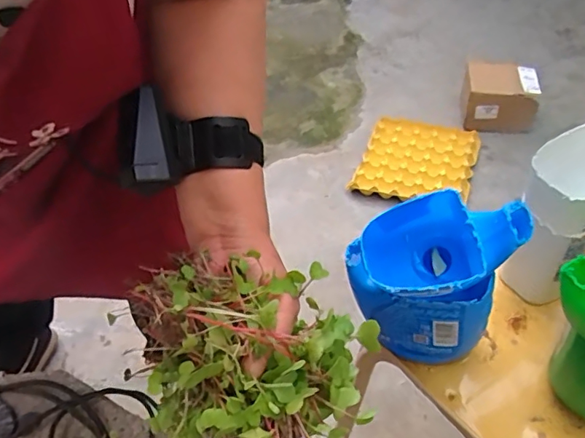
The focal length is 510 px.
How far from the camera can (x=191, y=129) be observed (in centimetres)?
36.7

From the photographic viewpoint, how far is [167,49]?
1.193ft

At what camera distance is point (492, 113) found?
142.1 cm

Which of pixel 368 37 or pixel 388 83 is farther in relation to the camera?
pixel 368 37

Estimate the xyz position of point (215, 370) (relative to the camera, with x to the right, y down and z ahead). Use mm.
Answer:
(-44, 89, 298)

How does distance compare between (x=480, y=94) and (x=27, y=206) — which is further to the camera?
(x=480, y=94)

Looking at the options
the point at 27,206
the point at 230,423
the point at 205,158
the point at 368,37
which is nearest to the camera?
the point at 230,423

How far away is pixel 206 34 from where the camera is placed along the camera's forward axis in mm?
366

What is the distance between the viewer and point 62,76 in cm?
29.0

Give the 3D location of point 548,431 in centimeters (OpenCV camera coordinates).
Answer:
(23.4, 19.4, 44.0)

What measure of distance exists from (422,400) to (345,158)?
0.73 meters

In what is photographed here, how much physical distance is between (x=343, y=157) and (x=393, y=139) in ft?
0.49

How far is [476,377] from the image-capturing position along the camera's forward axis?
487mm

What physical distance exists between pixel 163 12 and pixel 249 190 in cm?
13.1

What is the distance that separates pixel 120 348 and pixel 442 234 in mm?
867

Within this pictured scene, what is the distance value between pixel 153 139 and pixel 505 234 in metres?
0.27

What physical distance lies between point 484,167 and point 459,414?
1.02 meters

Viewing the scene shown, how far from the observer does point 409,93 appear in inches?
62.83

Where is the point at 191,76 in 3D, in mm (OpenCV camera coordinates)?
(-68, -98, 368)

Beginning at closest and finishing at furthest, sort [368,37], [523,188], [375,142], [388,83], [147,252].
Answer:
[147,252], [523,188], [375,142], [388,83], [368,37]

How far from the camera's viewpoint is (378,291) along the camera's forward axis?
17.47 inches

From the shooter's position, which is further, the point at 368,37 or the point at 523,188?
the point at 368,37

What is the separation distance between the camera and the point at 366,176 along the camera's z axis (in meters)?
1.34
